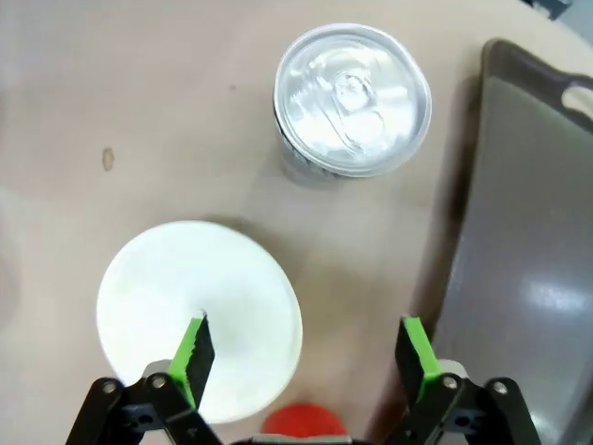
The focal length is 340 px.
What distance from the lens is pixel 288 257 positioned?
0.217 meters

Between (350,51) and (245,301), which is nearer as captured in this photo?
(350,51)

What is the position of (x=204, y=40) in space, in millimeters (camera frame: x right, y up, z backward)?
(-64, 127, -209)

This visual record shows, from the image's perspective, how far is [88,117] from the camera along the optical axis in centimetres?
20.6

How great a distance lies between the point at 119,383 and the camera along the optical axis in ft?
0.273

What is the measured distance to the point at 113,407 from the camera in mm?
74

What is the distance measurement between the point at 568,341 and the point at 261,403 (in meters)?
0.283

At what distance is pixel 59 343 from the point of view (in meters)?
0.210

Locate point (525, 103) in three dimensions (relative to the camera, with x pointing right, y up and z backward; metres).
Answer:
(0.185, 0.098, -0.221)

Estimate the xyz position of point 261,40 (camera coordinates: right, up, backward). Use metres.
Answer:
(-0.024, 0.125, -0.211)

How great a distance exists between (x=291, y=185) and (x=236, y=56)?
0.097 metres

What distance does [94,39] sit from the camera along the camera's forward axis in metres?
0.203

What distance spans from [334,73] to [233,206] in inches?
5.09

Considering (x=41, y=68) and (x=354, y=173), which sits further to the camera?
(x=41, y=68)

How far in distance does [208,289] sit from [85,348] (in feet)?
0.453

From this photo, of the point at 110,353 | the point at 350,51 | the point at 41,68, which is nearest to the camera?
the point at 350,51

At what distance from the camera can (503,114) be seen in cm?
22.0

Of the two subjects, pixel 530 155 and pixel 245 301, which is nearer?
pixel 245 301

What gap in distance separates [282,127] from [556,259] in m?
0.263

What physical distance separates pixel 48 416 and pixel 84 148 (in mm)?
238

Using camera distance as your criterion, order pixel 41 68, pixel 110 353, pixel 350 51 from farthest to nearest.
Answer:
1. pixel 41 68
2. pixel 110 353
3. pixel 350 51

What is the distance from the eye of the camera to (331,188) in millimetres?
217

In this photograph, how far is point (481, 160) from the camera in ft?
0.719
